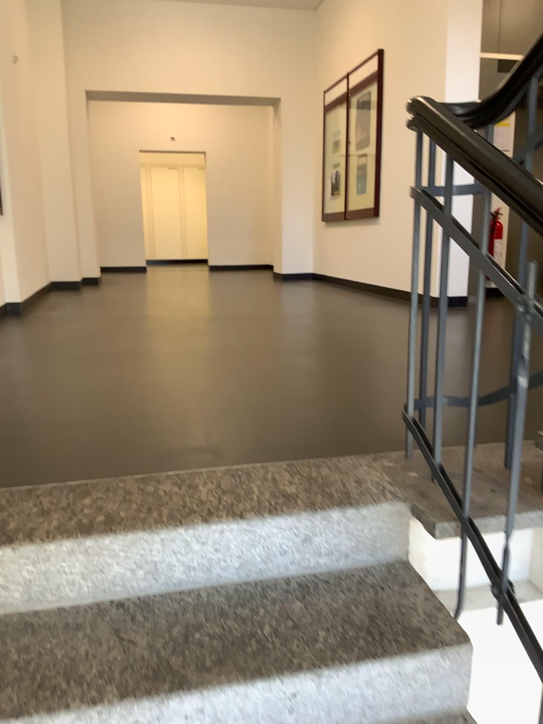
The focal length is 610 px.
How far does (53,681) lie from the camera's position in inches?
43.5

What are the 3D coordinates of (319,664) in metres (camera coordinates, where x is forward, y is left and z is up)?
(1.15, -0.09, -0.59)

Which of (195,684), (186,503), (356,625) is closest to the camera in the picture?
(195,684)

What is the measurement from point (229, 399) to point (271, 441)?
1.76ft

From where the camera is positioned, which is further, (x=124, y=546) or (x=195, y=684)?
(x=124, y=546)

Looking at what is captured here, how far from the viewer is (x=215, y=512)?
1.43 metres

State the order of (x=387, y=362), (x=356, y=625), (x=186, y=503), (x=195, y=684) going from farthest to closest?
(x=387, y=362)
(x=186, y=503)
(x=356, y=625)
(x=195, y=684)

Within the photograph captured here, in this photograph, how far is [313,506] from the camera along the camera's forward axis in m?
1.45

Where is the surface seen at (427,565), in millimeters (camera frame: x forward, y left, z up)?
(1477, -383, -517)

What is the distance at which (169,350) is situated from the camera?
11.0ft

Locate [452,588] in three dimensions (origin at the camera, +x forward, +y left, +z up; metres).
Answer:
(1.48, -0.45, -0.57)

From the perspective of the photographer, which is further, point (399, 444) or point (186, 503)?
point (399, 444)

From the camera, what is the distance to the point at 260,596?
1353mm

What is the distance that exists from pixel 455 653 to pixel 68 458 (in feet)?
3.77

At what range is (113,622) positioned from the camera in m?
1.27

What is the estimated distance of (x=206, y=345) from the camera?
3500 millimetres

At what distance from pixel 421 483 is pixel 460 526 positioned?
0.72ft

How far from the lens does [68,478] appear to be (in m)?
1.62

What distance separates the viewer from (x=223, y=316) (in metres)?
4.50

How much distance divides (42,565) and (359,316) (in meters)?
3.47

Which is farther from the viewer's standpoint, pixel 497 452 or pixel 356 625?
pixel 497 452

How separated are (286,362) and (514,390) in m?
1.97

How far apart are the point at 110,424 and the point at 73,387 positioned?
23.5 inches
